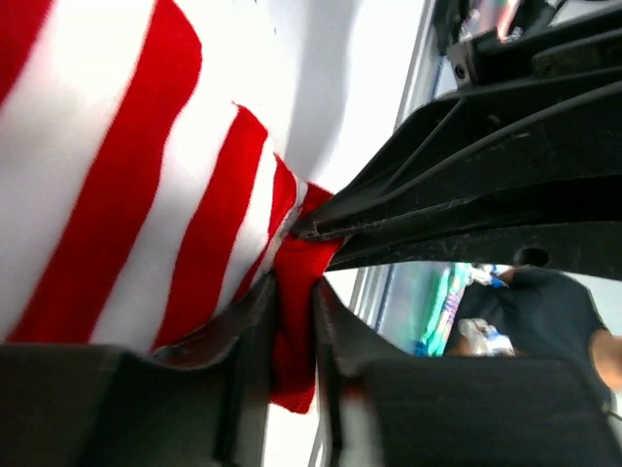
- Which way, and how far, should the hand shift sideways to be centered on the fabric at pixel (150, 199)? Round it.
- left 3 centimetres
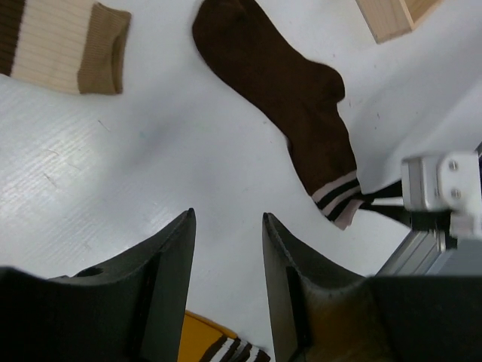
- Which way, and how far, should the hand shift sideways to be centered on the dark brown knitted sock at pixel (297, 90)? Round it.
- right 7 centimetres
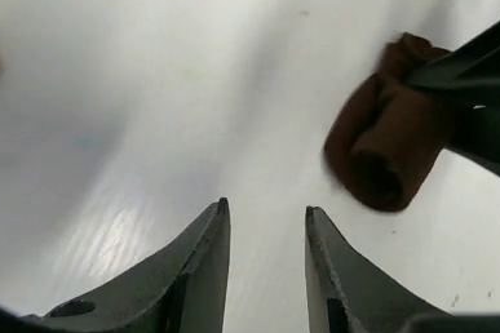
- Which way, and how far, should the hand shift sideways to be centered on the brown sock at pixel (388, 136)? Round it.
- right 5 centimetres
